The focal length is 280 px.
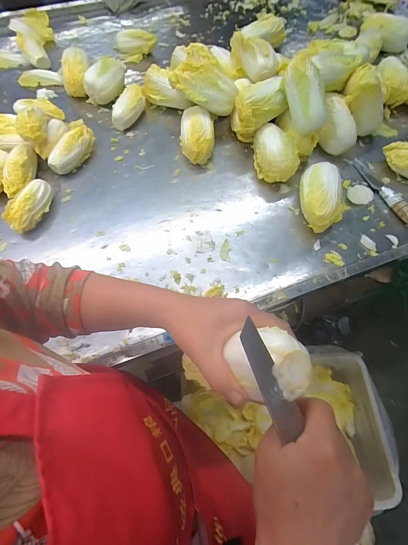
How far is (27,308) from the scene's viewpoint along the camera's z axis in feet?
0.966

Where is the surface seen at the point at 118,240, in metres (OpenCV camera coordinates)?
(-0.167, -0.062, 0.558)

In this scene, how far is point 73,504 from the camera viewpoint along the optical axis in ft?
0.541

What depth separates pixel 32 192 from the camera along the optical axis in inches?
21.62

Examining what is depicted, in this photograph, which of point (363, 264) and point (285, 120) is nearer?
point (363, 264)

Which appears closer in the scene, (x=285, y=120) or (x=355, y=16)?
(x=285, y=120)

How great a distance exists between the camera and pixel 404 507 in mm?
1021

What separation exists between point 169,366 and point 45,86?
89.1cm

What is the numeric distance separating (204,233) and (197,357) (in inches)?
13.89

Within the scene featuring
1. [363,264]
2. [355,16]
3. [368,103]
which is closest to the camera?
[363,264]

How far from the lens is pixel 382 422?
0.901 metres

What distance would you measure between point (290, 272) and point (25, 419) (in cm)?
45.1

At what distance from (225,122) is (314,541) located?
0.750 m

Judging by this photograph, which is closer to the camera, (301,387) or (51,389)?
(51,389)

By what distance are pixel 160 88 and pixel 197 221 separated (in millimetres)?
362

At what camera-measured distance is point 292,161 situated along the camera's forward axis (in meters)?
0.572

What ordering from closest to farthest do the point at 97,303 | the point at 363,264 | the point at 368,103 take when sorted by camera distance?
the point at 97,303, the point at 363,264, the point at 368,103

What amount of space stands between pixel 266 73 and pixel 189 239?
40.7cm

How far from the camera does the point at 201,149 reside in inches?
23.93

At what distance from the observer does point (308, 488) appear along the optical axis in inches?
7.56

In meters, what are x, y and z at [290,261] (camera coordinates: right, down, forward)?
(0.162, -0.021, 0.535)

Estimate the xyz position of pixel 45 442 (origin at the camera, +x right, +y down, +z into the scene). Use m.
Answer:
(-0.098, 0.105, 0.176)

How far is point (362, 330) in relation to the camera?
1332 millimetres
